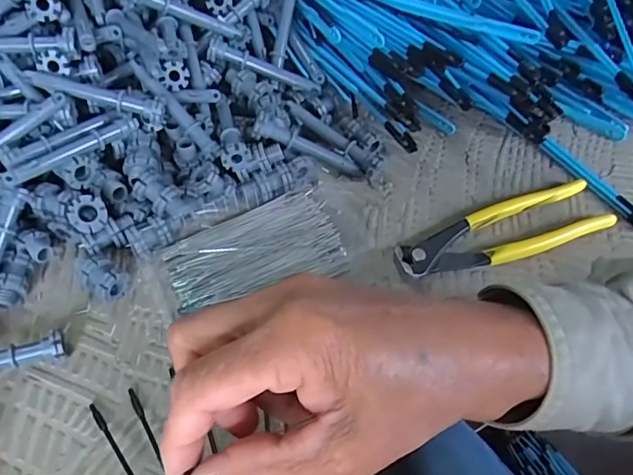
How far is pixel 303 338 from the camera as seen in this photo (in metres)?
0.168

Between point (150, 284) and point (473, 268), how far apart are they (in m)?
0.231

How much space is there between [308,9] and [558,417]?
0.378m

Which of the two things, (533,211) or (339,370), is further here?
(533,211)

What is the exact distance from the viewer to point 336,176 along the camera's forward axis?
0.440m

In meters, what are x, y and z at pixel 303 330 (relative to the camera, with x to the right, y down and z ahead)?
(-0.004, 0.029, 0.169)

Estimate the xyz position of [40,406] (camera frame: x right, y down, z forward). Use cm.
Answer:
(-17.2, 10.5, 33.8)

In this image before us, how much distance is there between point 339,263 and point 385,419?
0.714 feet

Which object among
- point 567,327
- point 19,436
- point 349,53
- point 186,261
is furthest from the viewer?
point 349,53

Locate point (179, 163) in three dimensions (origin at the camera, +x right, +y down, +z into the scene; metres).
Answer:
(-0.105, -0.057, 0.417)

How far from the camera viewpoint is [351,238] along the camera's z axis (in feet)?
1.321

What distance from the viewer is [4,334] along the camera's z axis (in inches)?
14.41

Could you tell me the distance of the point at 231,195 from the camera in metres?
0.410

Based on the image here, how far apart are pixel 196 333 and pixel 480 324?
0.104 metres

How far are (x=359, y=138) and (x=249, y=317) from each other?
275mm

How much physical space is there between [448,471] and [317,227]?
0.263 metres

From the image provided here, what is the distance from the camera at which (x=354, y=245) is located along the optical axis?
15.72 inches

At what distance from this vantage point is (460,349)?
0.613 feet

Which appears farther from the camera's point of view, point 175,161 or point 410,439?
point 175,161

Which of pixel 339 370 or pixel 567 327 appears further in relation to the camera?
pixel 567 327

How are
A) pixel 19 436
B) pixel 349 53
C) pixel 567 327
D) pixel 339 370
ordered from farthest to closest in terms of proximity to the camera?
pixel 349 53
pixel 19 436
pixel 567 327
pixel 339 370

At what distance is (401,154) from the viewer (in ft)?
1.462

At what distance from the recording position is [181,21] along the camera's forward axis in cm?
42.5
